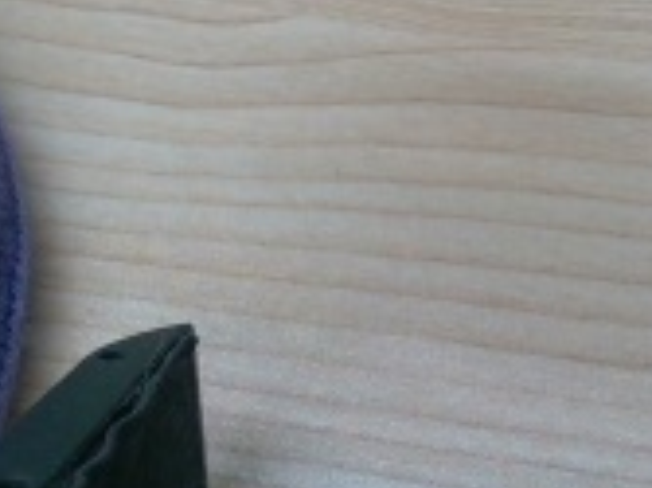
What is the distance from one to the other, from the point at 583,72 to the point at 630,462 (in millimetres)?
66

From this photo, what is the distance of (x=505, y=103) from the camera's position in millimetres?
135

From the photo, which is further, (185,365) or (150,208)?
(150,208)

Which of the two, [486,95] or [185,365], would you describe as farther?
[486,95]

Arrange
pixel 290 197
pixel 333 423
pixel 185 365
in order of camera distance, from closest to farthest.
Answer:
pixel 185 365
pixel 333 423
pixel 290 197

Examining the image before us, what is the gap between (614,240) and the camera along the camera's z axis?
0.119 m

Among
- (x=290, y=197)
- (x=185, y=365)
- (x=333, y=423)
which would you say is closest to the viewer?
(x=185, y=365)

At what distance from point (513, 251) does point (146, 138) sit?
6.0 cm

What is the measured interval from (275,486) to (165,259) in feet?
0.126

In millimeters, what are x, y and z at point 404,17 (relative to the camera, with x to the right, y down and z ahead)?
(14, -38, 148)

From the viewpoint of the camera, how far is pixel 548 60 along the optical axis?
0.455 ft

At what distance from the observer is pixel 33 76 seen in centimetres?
14.9

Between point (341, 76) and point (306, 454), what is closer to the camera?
point (306, 454)

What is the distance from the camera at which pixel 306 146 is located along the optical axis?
0.442ft

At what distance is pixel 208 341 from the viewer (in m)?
0.120

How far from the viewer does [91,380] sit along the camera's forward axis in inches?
3.16

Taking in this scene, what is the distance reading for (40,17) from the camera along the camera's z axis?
0.515 ft

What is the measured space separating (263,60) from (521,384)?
7.0cm

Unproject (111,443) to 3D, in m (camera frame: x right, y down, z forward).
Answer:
(-0.017, 0.017, 0.072)

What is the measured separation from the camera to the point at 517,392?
108mm

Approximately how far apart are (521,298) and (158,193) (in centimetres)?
5.7

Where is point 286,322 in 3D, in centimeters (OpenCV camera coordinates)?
(-0.5, 1.1, 11.8)

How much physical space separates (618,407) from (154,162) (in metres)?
0.078
